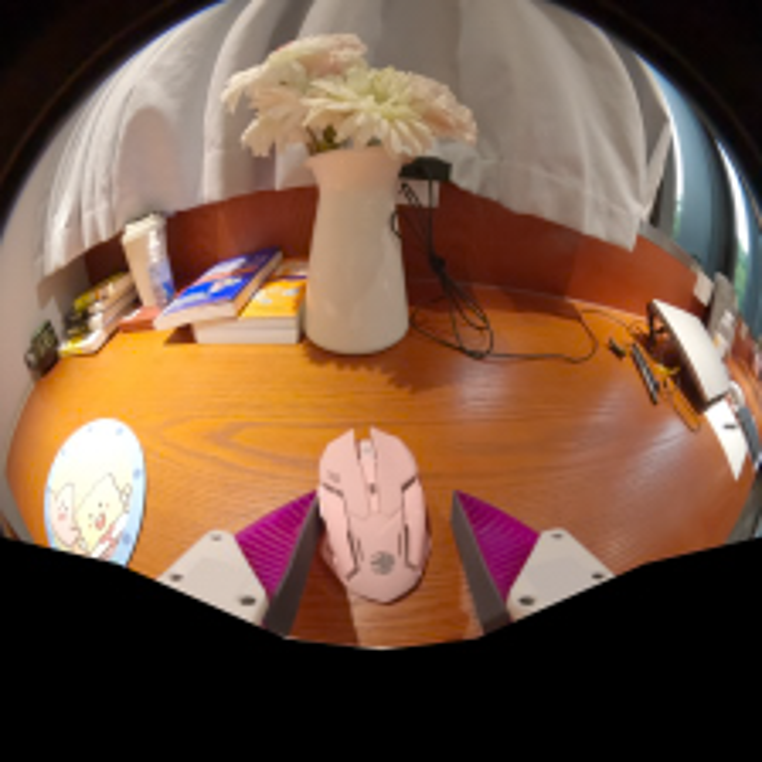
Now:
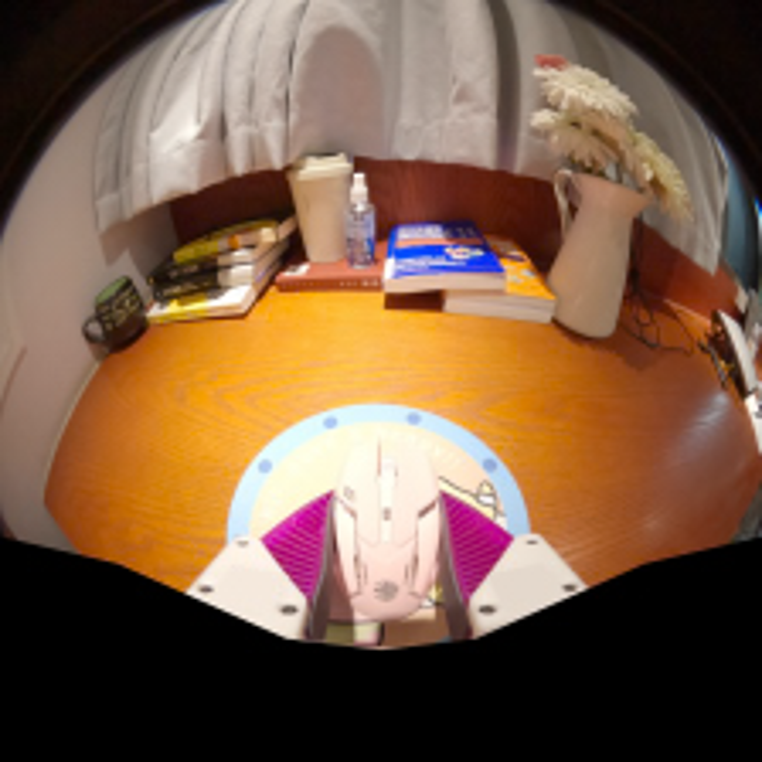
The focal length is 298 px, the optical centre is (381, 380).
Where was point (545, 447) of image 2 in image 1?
[189, 468]
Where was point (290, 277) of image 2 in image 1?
[125, 321]
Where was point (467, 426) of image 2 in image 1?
[146, 441]
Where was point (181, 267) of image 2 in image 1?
[75, 313]
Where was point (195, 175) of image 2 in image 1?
[64, 254]
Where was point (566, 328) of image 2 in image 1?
[315, 346]
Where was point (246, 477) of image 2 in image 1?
[59, 457]
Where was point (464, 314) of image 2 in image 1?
[211, 344]
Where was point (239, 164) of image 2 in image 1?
[87, 241]
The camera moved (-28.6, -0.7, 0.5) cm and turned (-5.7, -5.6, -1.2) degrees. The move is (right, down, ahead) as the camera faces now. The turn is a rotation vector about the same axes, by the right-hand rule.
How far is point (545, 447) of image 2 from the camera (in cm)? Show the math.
Same point in image 1: (189, 468)
Lens distortion: too large to triangulate
Estimated depth ≈ 22.4 cm
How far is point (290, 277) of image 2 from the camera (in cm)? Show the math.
Same point in image 1: (125, 321)
Lens distortion: too large to triangulate
Estimated depth ≈ 39.2 cm
